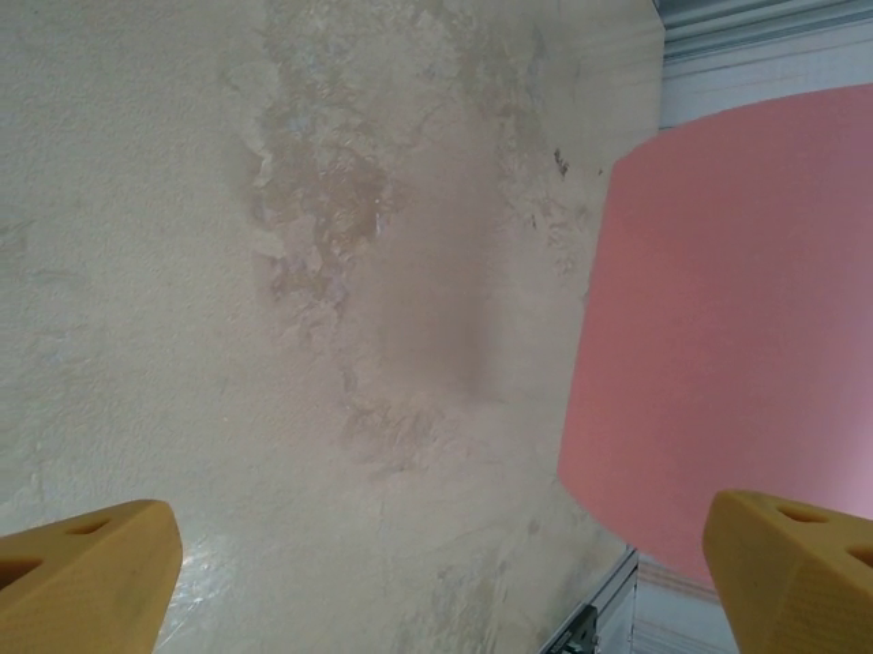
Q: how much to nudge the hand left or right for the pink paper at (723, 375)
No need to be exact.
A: 11 centimetres to the right
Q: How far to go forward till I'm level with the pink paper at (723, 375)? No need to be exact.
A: 10 centimetres
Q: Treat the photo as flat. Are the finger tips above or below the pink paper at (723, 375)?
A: below
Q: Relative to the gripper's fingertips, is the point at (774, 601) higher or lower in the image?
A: lower
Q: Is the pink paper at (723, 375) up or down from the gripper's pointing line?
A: down
